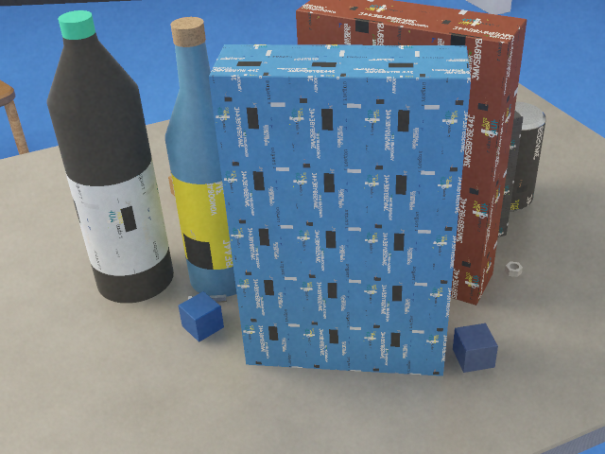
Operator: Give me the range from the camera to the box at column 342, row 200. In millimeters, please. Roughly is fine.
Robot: 625 millimeters
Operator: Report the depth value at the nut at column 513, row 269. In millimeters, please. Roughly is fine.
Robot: 857 millimeters
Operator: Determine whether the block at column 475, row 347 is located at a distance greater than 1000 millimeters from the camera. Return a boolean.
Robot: False
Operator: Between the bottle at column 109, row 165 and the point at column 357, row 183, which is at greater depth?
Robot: The bottle at column 109, row 165
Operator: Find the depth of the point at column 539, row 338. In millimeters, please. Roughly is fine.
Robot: 770 millimeters
